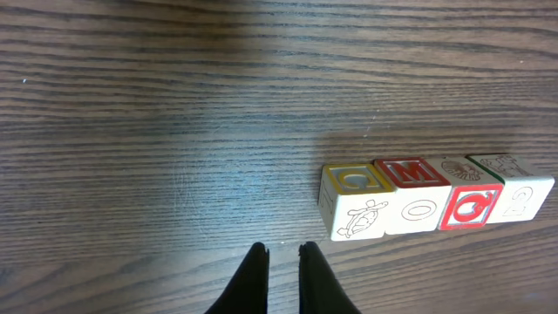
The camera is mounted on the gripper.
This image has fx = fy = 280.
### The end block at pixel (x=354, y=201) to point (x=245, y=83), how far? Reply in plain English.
Best guess: 7.7 cm.

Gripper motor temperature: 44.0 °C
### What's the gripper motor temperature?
44.0 °C

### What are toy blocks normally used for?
They are normally used by children for stacking, building and learning letters.

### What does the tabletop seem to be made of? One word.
Wood

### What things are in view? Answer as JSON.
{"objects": ["block", "block", "block", "block", "table", "gripper"]}

